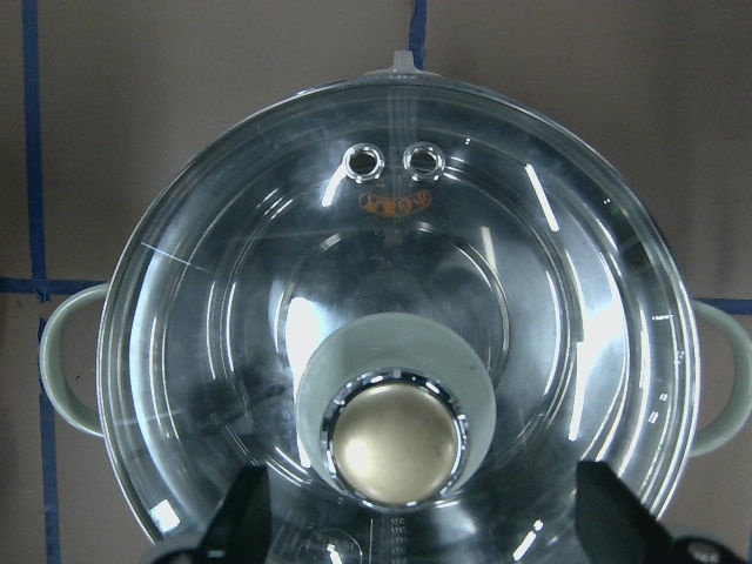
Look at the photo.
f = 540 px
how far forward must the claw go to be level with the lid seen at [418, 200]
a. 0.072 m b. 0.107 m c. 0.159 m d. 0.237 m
b.
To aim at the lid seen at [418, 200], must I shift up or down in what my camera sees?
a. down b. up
b.
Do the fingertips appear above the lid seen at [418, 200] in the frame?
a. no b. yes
a.
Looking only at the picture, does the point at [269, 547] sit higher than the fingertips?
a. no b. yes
a.
